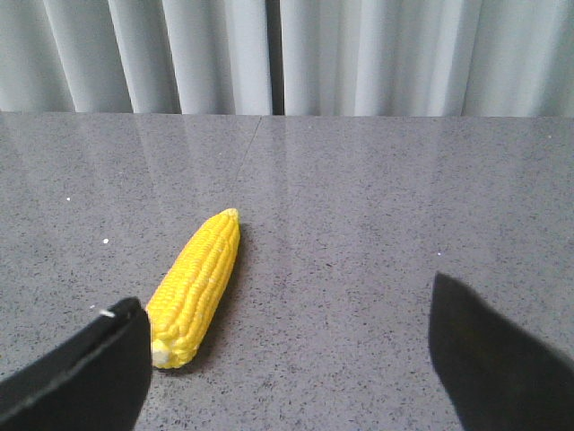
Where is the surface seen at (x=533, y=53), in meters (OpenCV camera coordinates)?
(0.360, -0.219, 0.645)

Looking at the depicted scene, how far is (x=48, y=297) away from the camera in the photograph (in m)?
0.393

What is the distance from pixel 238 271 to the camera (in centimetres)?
41.6

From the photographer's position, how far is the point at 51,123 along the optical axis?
2.387 ft

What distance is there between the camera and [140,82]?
28.76 inches

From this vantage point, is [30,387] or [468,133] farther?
[468,133]

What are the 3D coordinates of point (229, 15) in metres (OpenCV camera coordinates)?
(-0.082, -0.283, 0.666)

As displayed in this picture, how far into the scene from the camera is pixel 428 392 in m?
0.306

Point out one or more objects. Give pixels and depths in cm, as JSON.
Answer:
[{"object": "corn", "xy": [198, 283], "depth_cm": 33.6}]

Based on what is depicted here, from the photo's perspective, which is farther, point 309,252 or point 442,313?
point 309,252

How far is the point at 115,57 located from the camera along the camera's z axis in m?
0.735

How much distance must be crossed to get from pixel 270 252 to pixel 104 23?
0.506m

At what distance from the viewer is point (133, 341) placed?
0.104 m

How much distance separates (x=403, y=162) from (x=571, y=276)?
24.0 centimetres

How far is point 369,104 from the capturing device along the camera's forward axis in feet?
2.345

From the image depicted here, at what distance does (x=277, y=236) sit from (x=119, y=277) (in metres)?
0.157

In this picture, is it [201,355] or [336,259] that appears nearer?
[201,355]

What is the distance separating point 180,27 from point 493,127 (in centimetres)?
49.1
